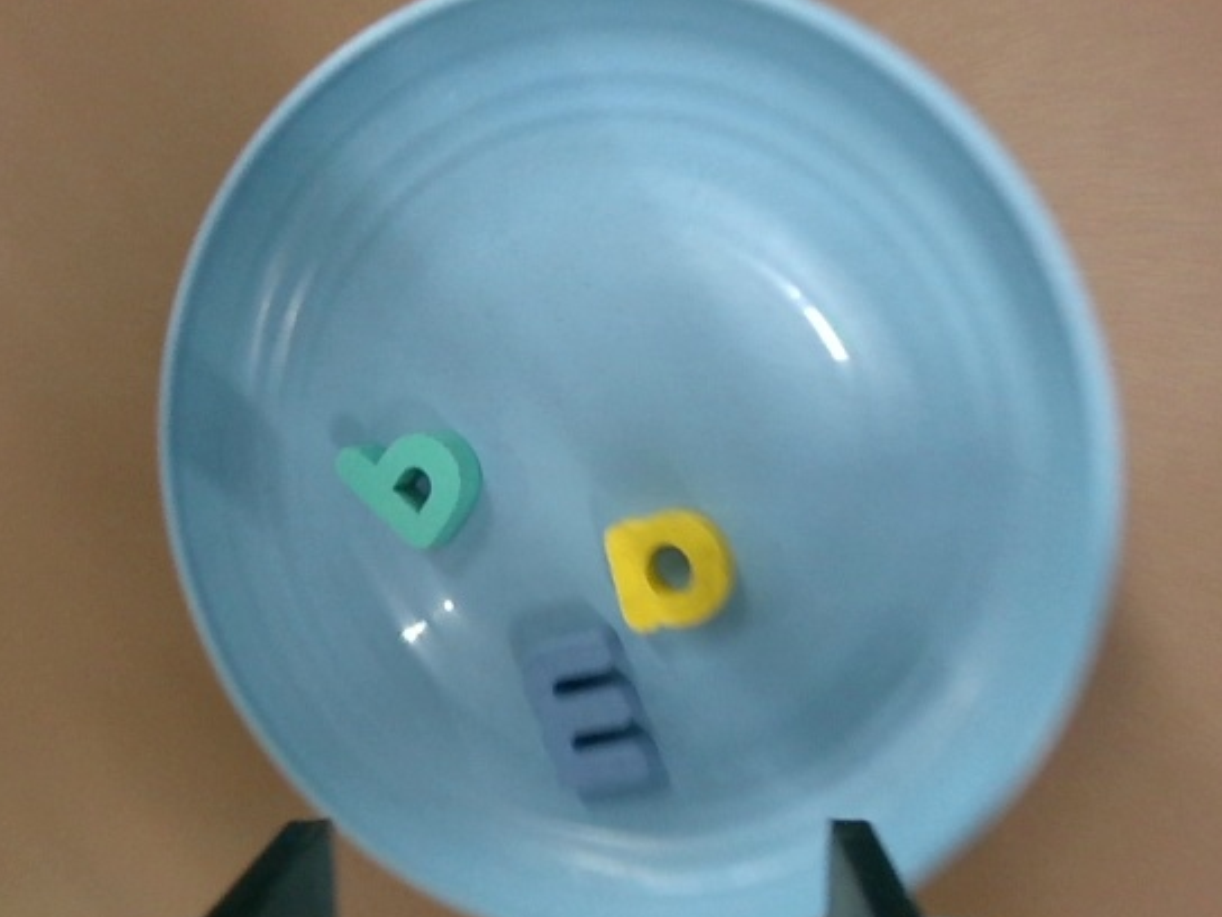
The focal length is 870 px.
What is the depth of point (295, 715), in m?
0.207
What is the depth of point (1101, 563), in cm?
14.7
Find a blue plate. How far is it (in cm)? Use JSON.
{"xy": [641, 230], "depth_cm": 17.8}
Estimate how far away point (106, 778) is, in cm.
26.0
